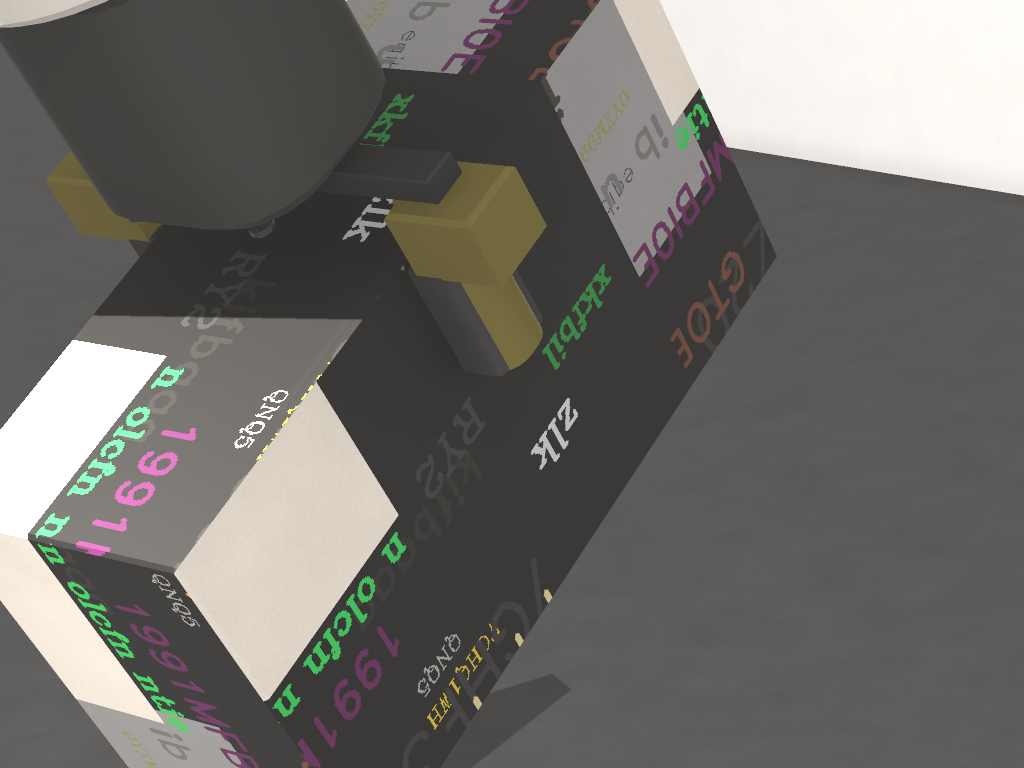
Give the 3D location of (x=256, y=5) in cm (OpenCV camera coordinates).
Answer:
(-4.6, -6.9, 53.6)

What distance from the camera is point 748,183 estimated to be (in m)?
3.932

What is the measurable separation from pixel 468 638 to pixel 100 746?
199.7cm

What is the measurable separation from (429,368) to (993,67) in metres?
3.206

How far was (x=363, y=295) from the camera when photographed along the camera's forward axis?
0.566 metres

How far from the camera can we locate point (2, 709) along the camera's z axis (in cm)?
264.5

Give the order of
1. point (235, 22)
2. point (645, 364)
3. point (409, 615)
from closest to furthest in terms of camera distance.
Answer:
point (235, 22)
point (409, 615)
point (645, 364)

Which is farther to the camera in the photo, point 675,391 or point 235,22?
point 675,391

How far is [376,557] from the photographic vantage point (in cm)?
57.3

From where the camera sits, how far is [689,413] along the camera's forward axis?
313.9 cm

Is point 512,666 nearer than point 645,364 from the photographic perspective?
No

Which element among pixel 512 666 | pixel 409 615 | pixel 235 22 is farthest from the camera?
pixel 512 666

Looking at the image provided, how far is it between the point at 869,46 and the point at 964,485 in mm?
1128

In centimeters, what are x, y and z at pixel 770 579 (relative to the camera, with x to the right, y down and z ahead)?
(23.6, 17.9, 270.5)

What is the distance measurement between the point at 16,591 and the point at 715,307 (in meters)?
0.169

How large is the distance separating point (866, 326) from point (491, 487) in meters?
2.765

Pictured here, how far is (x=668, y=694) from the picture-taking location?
2.506 metres

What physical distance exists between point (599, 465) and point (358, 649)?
0.261ft

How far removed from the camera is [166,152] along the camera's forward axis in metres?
0.546

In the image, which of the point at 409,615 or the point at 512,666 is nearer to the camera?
the point at 409,615

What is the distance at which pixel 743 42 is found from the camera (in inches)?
158.47

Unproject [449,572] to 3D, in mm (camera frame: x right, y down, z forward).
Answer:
(-12, 38, 591)

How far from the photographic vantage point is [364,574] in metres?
0.570
